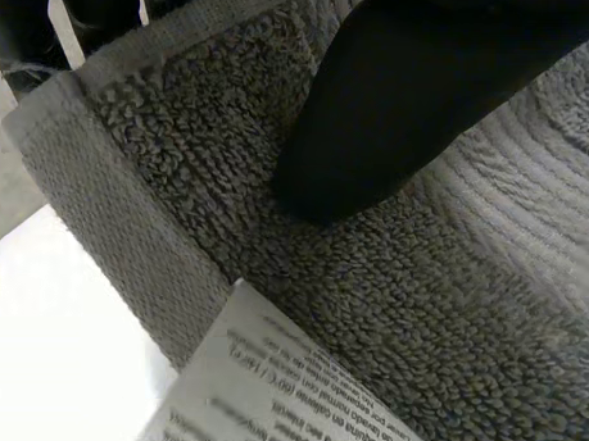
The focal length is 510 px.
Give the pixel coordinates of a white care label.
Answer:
[299, 421]

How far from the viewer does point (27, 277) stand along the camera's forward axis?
39.7 cm

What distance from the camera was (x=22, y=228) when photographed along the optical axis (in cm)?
49.1

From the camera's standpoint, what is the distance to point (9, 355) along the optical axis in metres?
0.322

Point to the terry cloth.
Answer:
[504, 331]

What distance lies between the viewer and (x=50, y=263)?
0.396 meters

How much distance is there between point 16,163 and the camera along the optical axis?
0.491 metres

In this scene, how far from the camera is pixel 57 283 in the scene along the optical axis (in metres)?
0.363

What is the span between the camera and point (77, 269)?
0.364 metres

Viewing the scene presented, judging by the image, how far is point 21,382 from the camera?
0.293 metres
